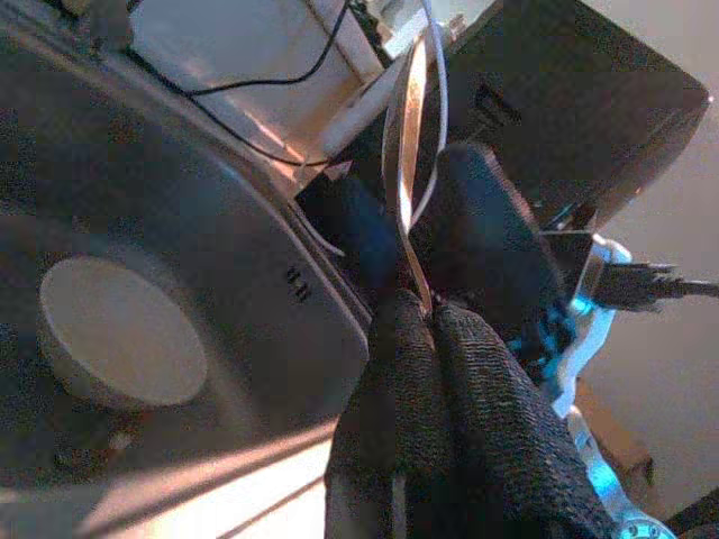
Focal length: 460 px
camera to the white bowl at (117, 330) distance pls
about 0.387 metres
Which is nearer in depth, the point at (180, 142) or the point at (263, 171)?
the point at (180, 142)
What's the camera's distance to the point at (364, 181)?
about 0.586 metres
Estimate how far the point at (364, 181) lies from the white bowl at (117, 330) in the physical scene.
about 0.334 metres
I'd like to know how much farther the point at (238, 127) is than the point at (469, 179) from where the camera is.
about 0.478 metres
